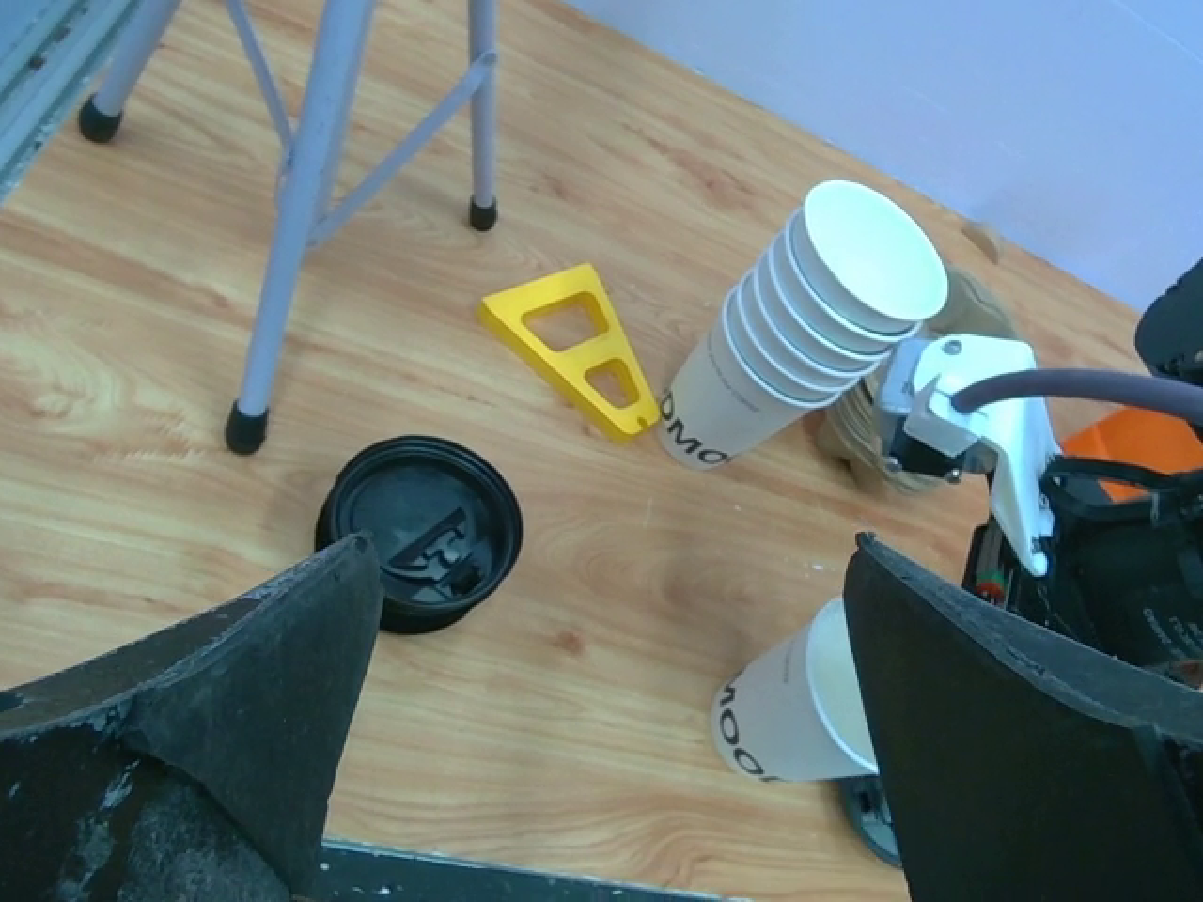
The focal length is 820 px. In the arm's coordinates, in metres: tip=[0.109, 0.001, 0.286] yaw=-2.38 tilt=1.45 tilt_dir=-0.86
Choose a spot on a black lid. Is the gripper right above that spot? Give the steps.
Black lid: at (420, 493)
Spot straight below the gripper: (349, 790)
Offset right in the image: about 0.004 m
Offset up in the image: about 0.133 m
Image right, in the arm's axes = (cos(yaw), sin(yaw)) = (cos(-2.38), sin(-2.38)) = (-0.724, -0.690)
Image up, in the arm's axes = (-sin(yaw), cos(yaw)) = (0.690, -0.724)
Move = offset right * image right + offset up * image up = 0.004 * (-0.724, -0.690) + 0.133 * (0.690, -0.724) = (0.089, -0.099) m
Goal = tip + move = (0.109, 0.001) + (0.089, -0.099) = (0.198, -0.098) m
Length of the move = sqrt(0.089^2 + (-0.099)^2) = 0.133 m
Lined up (within 0.02 m)? 0.133 >= 0.02, so no
